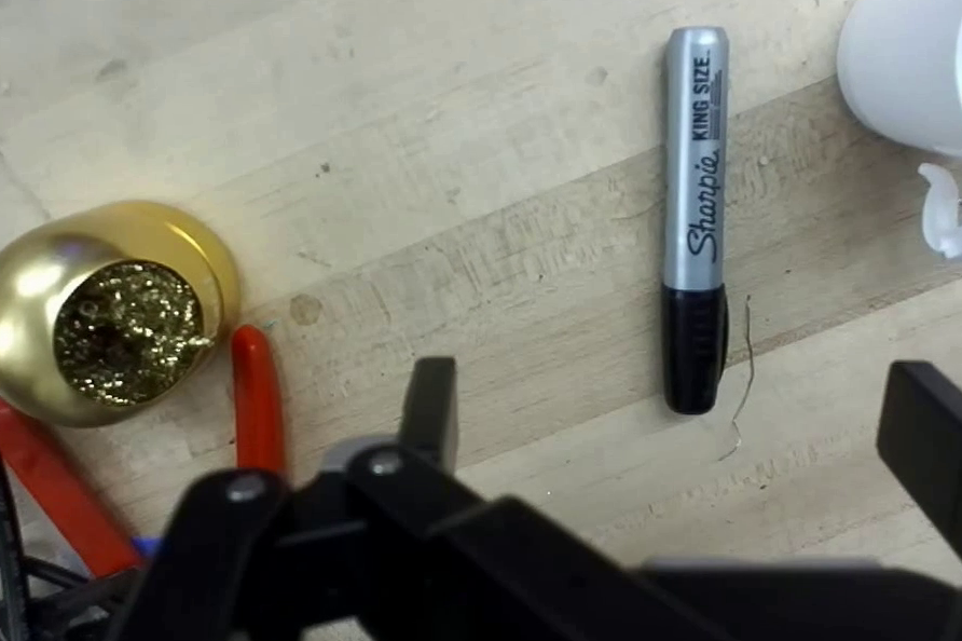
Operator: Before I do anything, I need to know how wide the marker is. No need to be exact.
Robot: About 21 mm
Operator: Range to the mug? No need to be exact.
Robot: About 222 mm
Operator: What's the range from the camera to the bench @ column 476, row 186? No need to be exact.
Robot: About 292 mm
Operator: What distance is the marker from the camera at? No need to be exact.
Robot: About 278 mm
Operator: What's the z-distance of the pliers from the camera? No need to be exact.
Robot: About 295 mm
